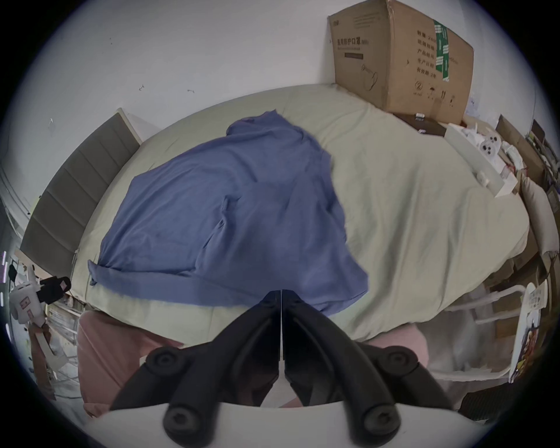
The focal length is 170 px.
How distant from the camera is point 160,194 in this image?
14.32 inches

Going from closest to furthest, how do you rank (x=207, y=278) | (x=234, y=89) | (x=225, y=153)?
(x=207, y=278)
(x=225, y=153)
(x=234, y=89)

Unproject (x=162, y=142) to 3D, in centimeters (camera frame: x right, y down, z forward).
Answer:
(-61.1, -42.5, 65.2)

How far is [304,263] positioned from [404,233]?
15.6cm

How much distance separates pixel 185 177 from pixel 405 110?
0.806 meters

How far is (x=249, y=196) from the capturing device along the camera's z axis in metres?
0.276

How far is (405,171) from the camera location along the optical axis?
0.263 metres

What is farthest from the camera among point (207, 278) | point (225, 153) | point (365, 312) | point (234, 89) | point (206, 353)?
point (234, 89)

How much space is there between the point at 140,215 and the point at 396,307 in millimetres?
555

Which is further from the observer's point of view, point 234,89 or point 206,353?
point 234,89

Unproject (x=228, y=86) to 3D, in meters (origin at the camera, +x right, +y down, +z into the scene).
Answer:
(-0.321, -0.860, 0.770)

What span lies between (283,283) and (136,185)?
622 millimetres

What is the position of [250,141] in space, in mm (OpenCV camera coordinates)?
(-73, -208, 380)

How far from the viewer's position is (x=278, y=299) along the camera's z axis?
3.71 inches

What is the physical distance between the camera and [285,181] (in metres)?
0.288

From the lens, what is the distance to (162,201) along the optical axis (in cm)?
34.5

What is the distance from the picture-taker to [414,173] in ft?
0.844

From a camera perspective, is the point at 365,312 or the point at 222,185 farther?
the point at 222,185

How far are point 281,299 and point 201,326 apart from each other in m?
0.160

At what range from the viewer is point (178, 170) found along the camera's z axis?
40.9 cm

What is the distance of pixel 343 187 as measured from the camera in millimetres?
265

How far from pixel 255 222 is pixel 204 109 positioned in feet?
3.382

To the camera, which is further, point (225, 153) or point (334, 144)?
point (225, 153)
